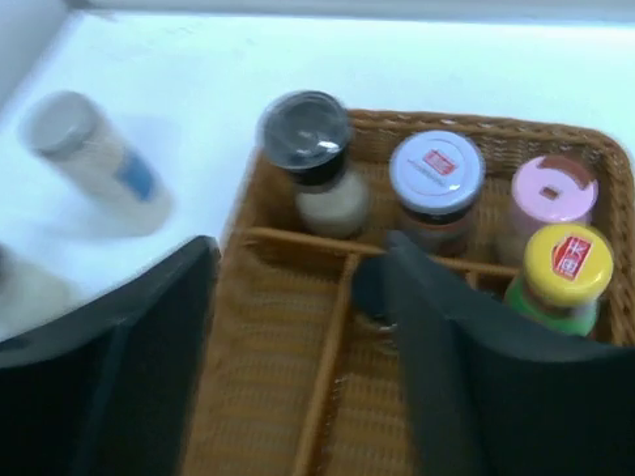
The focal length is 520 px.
Along the tool axis, the white-lidded jar seen at <68, 131> sits beyond the tool tip by 0.20 m.
Looking down the gripper's axis, the fingertips are behind the pink-lidded jar seen at <553, 187> by 0.11 m.
From the end effector fingertips to the wicker tray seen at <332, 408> it is 0.25 m.
For the fingers to line up with the white-lidded jar seen at <68, 131>, the hand should shift 0.18 m to the left.
